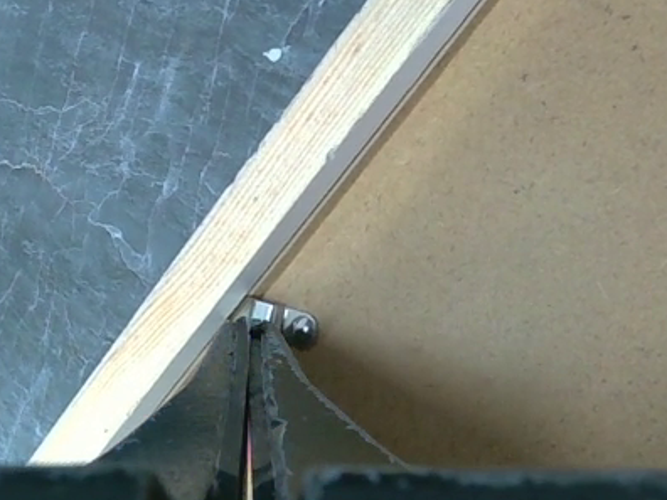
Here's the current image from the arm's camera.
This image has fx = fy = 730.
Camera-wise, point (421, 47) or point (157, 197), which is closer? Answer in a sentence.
That would be point (421, 47).
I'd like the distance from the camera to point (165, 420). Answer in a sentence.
It's about 9.1 centimeters away.
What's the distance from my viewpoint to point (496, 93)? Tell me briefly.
13.5 centimeters, roughly.
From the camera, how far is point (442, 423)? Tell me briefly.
Somewhere near 13.4 centimeters.
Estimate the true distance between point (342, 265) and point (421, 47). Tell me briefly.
Straight line: 4.4 centimeters.
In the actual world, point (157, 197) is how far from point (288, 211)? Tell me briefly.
roughly 5.7 centimeters
